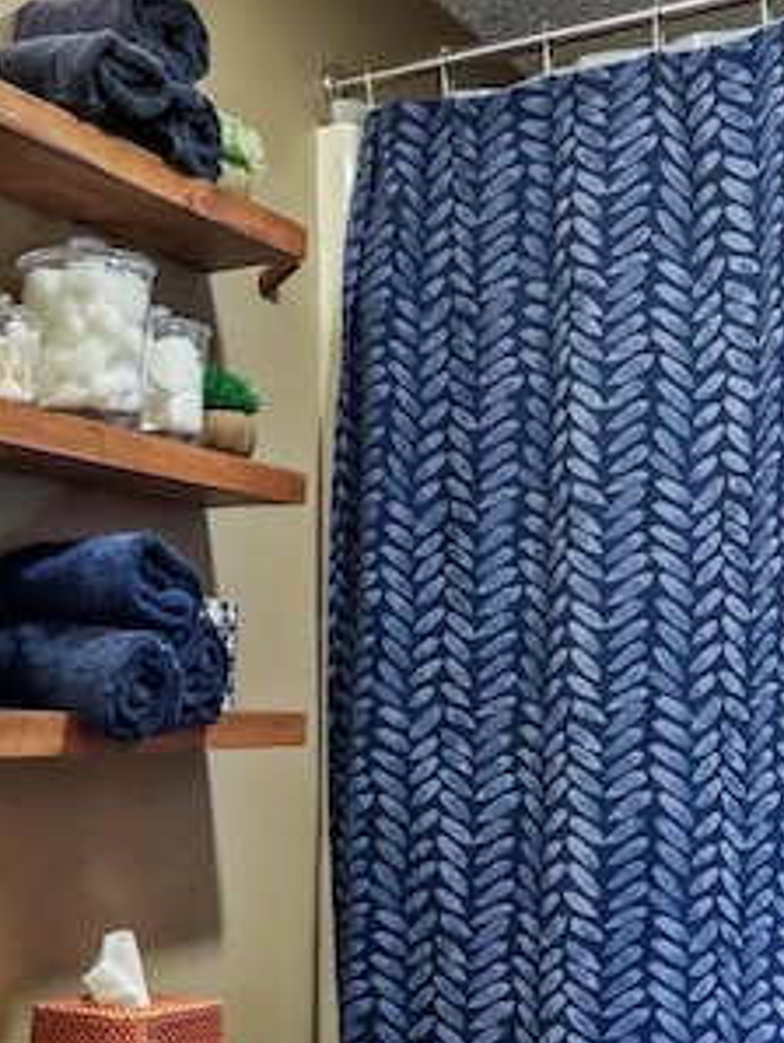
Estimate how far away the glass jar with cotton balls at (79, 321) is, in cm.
167.6
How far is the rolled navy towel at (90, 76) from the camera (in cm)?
160.4
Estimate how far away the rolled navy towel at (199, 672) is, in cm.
168.0
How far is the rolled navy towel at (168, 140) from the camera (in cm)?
171.8
